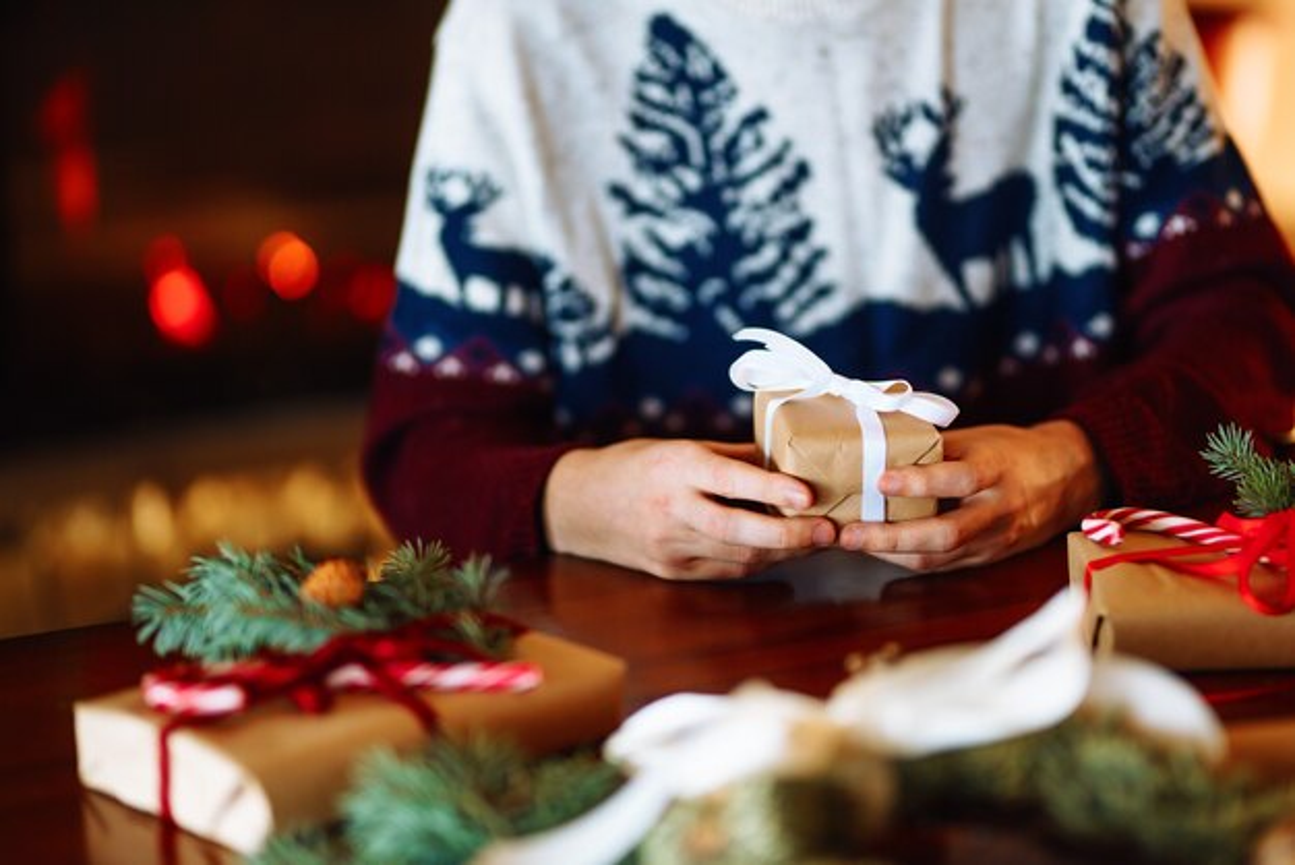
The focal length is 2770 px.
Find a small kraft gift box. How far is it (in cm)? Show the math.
Pixel: (838, 429)
Edges: (737, 361), (938, 503)
Size in the image = √((938 − 737)² + (503 − 361)²) = 246 px
Physical size ≈ 11.6 cm
Depth = focal length × physical size ÷ size in the image = 2770 × 11.6 ÷ 246 = 130.6 cm
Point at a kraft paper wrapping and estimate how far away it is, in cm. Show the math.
Pixel: (323, 746)
Edges: (83, 783), (621, 692)
Size in the image = √((621 − 83)² + (783 − 692)²) = 546 px
Physical size ≈ 19.1 cm
Depth = focal length × physical size ÷ size in the image = 2770 × 19.1 ÷ 546 = 96.9 cm
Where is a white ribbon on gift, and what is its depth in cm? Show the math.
Pixel: (824, 381)
Edges: (733, 338), (946, 425)
Size in the image = √((946 − 733)² + (425 − 338)²) = 230 px
Physical size ≈ 10.9 cm
Depth = focal length × physical size ÷ size in the image = 2770 × 10.9 ÷ 230 = 131.3 cm
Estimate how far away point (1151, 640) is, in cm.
110.5
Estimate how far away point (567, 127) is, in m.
1.740
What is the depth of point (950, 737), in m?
0.862
